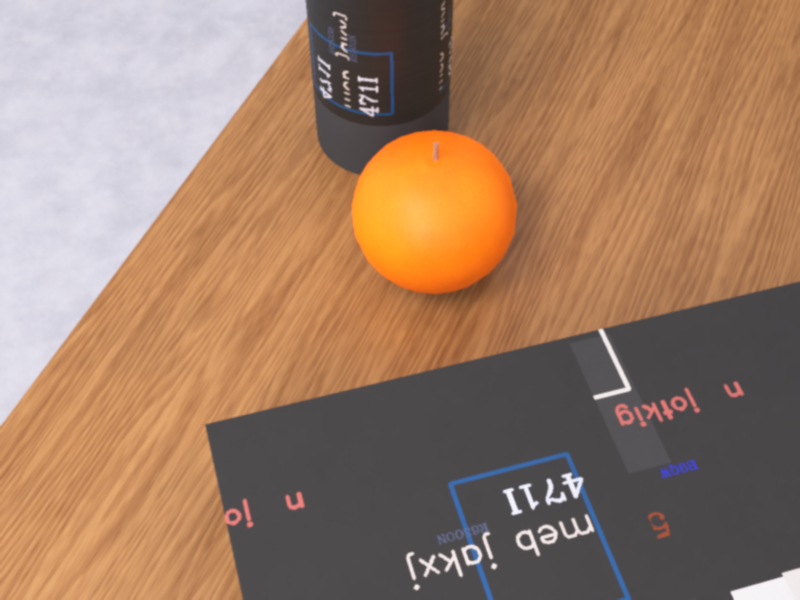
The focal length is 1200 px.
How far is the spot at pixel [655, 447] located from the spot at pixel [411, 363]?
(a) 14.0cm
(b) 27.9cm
(a)

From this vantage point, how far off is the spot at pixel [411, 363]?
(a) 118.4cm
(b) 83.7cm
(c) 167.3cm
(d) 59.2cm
(d)

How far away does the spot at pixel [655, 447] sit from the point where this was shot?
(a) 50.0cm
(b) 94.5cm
(a)

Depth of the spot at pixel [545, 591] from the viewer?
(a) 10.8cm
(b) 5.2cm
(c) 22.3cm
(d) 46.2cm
(d)

